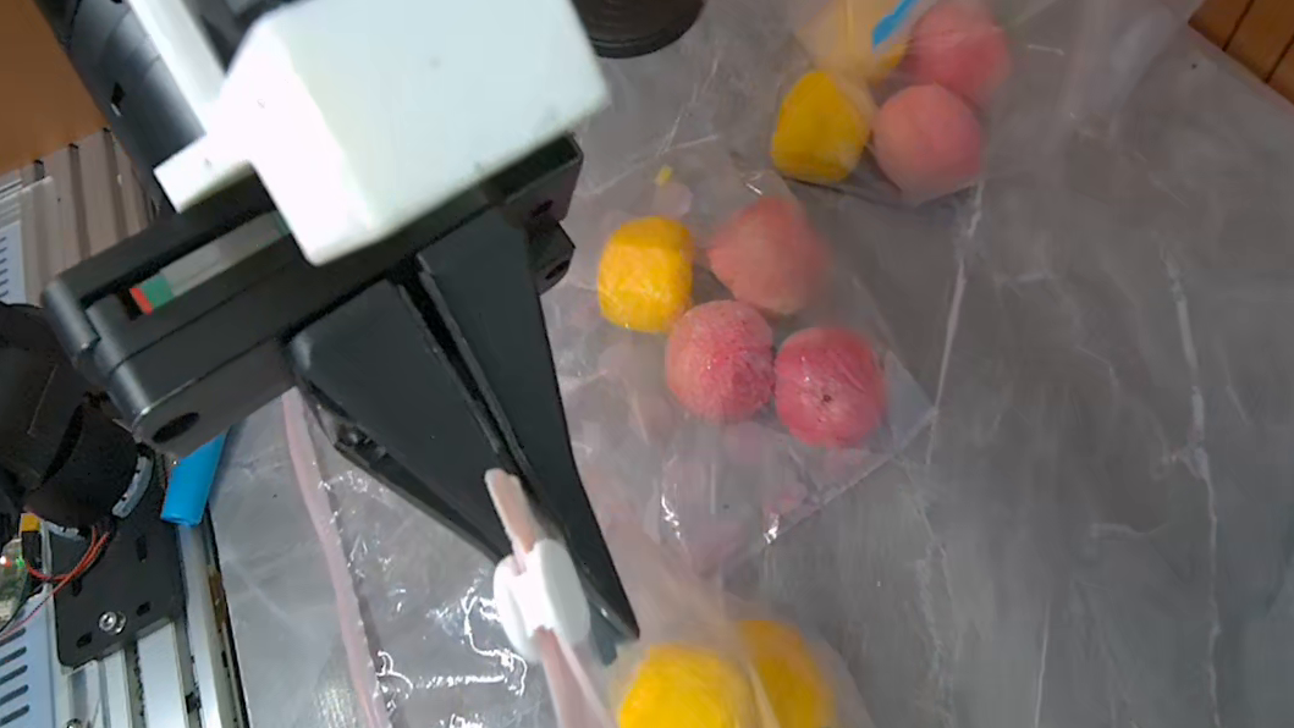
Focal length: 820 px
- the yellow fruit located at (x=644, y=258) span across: 2.2 in
